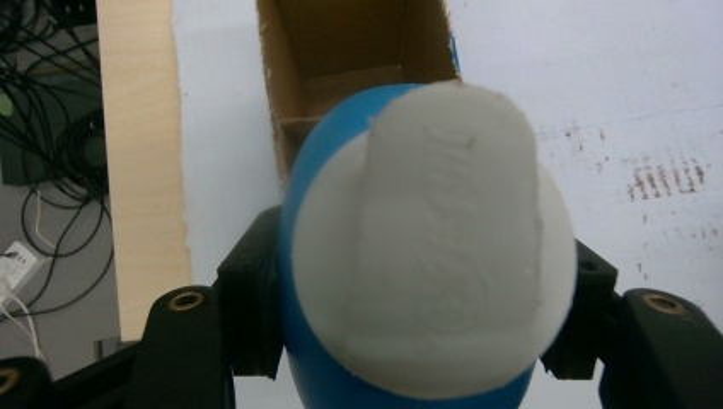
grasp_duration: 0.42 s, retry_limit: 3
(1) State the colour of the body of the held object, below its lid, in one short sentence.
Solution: The body of the held object is blue.
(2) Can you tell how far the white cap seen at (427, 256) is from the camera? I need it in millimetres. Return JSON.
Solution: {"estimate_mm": 56}
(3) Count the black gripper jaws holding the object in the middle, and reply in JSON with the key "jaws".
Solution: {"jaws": 2}
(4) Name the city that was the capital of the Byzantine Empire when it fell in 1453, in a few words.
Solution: Constantinople (now Istanbul)
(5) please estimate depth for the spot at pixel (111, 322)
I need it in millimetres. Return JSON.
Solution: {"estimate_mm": 1011}
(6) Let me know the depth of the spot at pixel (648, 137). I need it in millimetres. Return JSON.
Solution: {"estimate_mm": 347}
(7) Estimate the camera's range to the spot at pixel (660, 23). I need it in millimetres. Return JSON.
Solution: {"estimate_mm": 357}
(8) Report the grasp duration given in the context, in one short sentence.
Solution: The grasp duration is 0.42 s.
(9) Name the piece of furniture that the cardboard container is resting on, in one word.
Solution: Table
